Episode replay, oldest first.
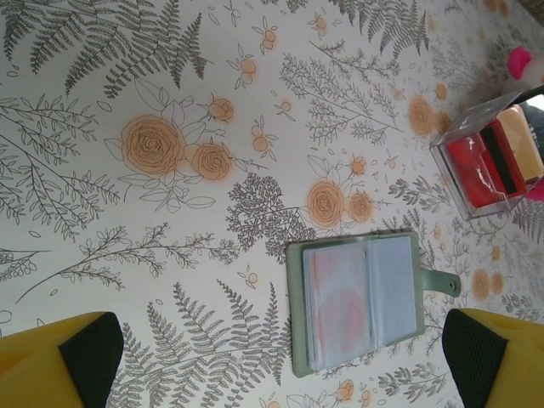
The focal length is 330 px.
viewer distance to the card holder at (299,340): 25.8 centimeters
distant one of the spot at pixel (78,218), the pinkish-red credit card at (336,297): the pinkish-red credit card at (336,297)
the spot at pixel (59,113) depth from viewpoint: 19.0 centimeters
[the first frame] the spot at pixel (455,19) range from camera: 42.0 centimeters
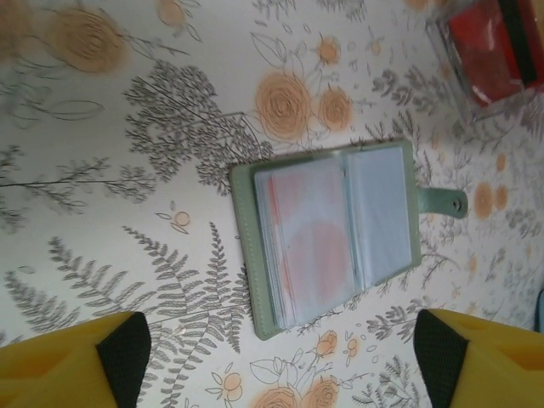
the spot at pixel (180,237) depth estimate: 17.0 centimeters
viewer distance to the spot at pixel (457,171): 31.3 centimeters
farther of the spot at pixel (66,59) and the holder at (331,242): the holder at (331,242)
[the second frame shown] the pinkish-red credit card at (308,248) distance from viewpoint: 20.3 centimeters
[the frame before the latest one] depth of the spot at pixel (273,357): 25.0 centimeters
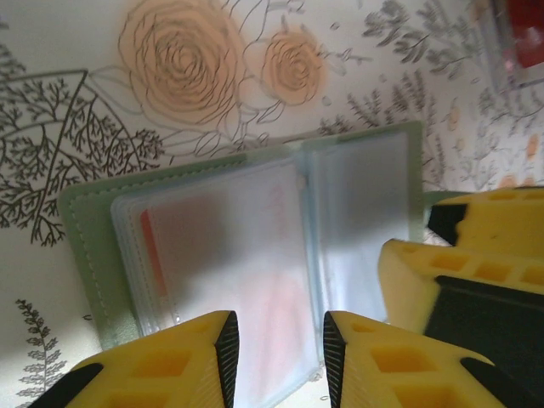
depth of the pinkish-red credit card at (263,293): 12.2 centimeters
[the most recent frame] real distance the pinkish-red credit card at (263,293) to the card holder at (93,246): 5.9 centimeters
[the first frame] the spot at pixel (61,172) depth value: 18.8 centimeters
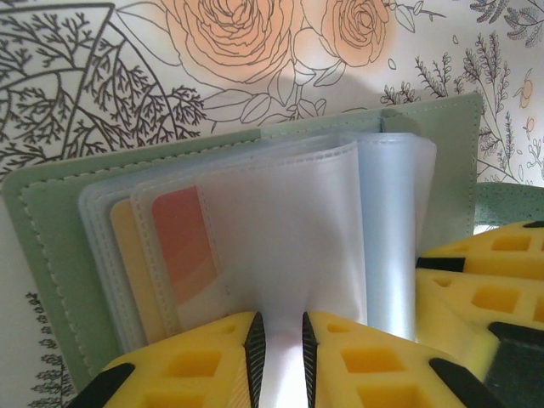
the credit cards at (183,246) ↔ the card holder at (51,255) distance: 2.7 centimeters
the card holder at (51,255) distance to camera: 7.0 centimeters
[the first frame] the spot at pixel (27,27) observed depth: 18.5 centimeters
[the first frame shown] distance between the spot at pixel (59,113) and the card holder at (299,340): 22.5 centimeters
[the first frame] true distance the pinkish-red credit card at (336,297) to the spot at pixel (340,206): 8.0 centimeters
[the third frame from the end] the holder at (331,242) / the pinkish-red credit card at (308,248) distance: 2.0 centimeters
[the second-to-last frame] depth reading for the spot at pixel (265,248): 12.0 centimeters
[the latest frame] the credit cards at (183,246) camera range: 7.7 centimeters
